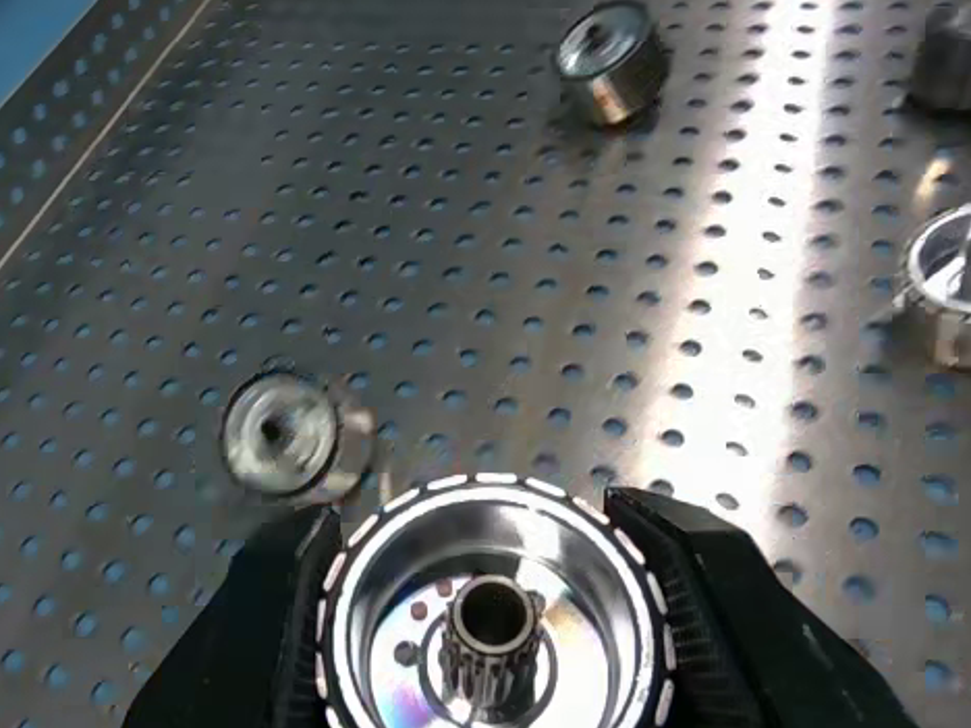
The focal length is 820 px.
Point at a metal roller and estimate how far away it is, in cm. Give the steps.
Pixel: (613, 63)
Endpoints: (565, 86), (660, 39)
Span in the image = √((660 − 565)² + (86 − 39)²) = 106 px
Physical span ≈ 4.3 cm
Distance from the camera = focal length × physical span ÷ span in the image = 820 × 4.3 ÷ 106 = 33.3 cm
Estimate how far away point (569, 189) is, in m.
0.342
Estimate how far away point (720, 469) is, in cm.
25.5
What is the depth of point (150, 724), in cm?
6.8
